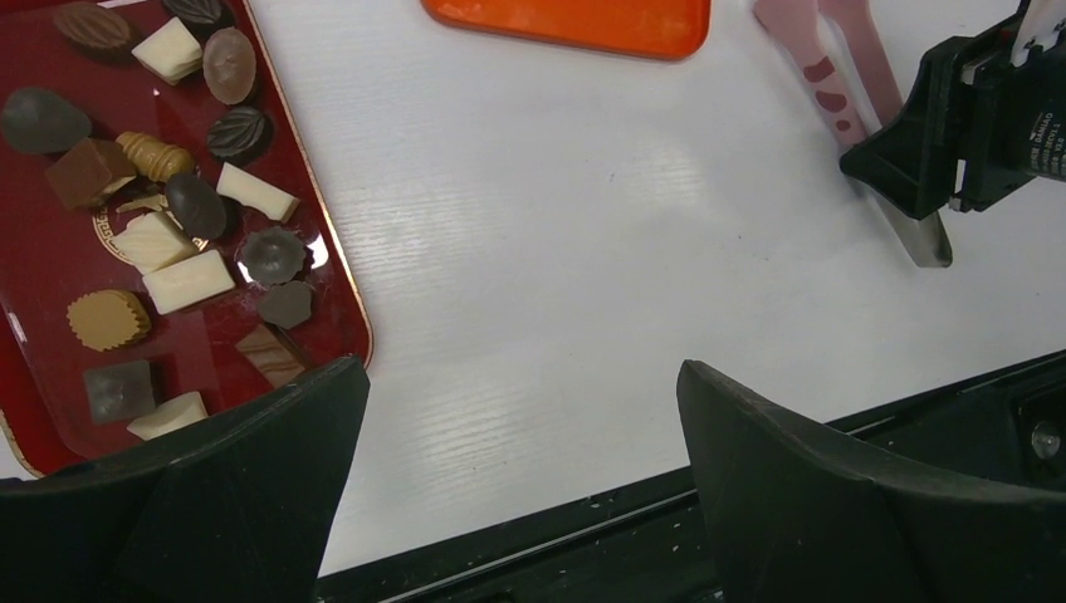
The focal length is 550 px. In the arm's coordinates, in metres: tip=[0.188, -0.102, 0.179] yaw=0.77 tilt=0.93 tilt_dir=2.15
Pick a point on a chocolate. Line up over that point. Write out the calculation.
Chocolate: pixel (45, 124)
Going straight down, the gripper lands at: (460, 340)
Error right in the image ≈ -0.194 m
Error up in the image ≈ 0.102 m
Image right, in the arm's axes = (cos(yaw), sin(yaw)) = (cos(0.77), sin(0.77)) = (0.718, 0.696)
Image up, in the arm's axes = (-sin(yaw), cos(yaw)) = (-0.696, 0.718)
Move = error right × image right + error up × image up = -0.194 × (0.718, 0.696) + 0.102 × (-0.696, 0.718) = (-0.210, -0.062) m
New position = tip + move = (0.188, -0.102) + (-0.210, -0.062) = (-0.022, -0.164) m
Distance to move = √((-0.210)² + (-0.062)²) = 0.219 m
Lined up before the move (within 0.02 m)? 0.219 ≥ 0.02, so no
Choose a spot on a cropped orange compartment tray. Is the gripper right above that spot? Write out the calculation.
Cropped orange compartment tray: pixel (641, 28)
Going straight down, the gripper lands at: (460, 340)
Error right in the image ≈ 0.114 m
Error up in the image ≈ 0.199 m
Image right, in the arm's axes = (cos(yaw), sin(yaw)) = (cos(0.77), sin(0.77)) = (0.718, 0.696)
Image up, in the arm's axes = (-sin(yaw), cos(yaw)) = (-0.696, 0.718)
Move = error right × image right + error up × image up = 0.114 × (0.718, 0.696) + 0.199 × (-0.696, 0.718) = (-0.057, 0.222) m
New position = tip + move = (0.188, -0.102) + (-0.057, 0.222) = (0.131, 0.120) m
Distance to move = √((-0.057)² + 0.222²) = 0.229 m
Lined up (within 0.02 m)? 0.229 ≥ 0.02, so no
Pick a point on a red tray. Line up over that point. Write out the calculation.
Red tray: pixel (60, 263)
Going straight down, the gripper lands at: (460, 340)
Error right in the image ≈ -0.197 m
Error up in the image ≈ 0.039 m
Image right, in the arm's axes = (cos(yaw), sin(yaw)) = (cos(0.77), sin(0.77)) = (0.718, 0.696)
Image up, in the arm's axes = (-sin(yaw), cos(yaw)) = (-0.696, 0.718)
Move = error right × image right + error up × image up = -0.197 × (0.718, 0.696) + 0.039 × (-0.696, 0.718) = (-0.169, -0.109) m
New position = tip + move = (0.188, -0.102) + (-0.169, -0.109) = (0.019, -0.211) m
Distance to move = √((-0.169)² + (-0.109)²) = 0.201 m
Lined up before the move (within 0.02 m)? 0.201 ≥ 0.02, so no
